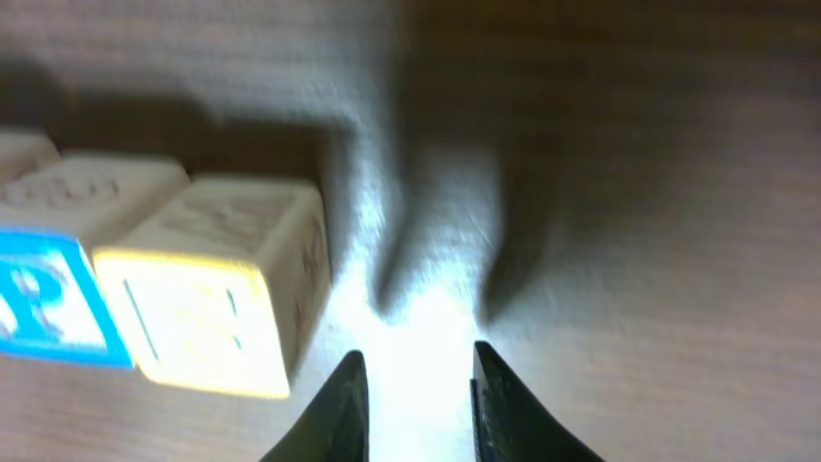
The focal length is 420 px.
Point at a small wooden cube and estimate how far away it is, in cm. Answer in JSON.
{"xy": [214, 276], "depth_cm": 6.3}
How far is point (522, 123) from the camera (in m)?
0.076
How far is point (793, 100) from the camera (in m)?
0.068
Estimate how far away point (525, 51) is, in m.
0.070
